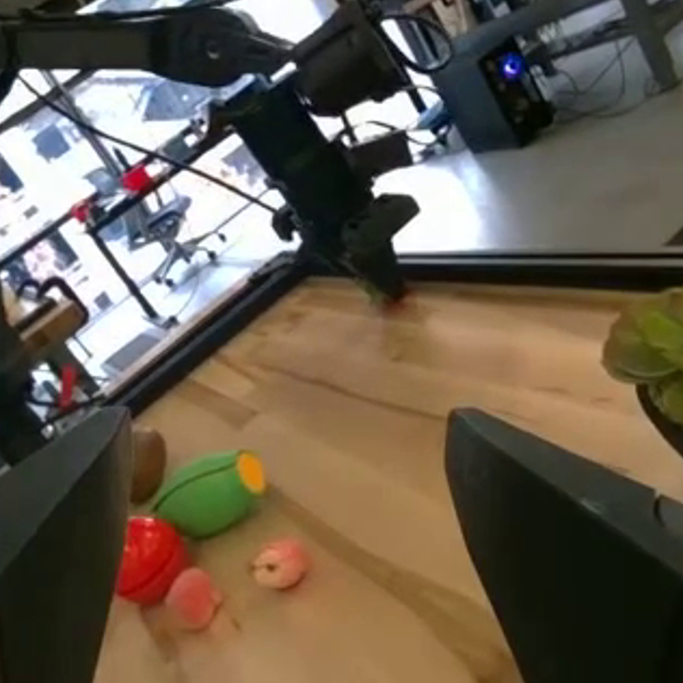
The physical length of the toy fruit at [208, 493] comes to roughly 7.4cm.
